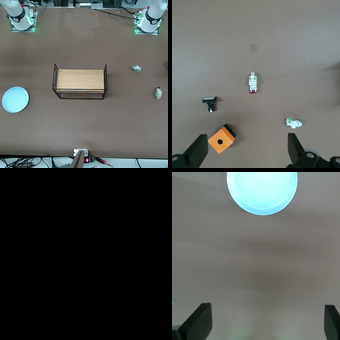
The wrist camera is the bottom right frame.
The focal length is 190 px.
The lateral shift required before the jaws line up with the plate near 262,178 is 1.6 inches to the left.
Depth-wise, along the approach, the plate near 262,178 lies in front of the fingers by 14.9 inches.
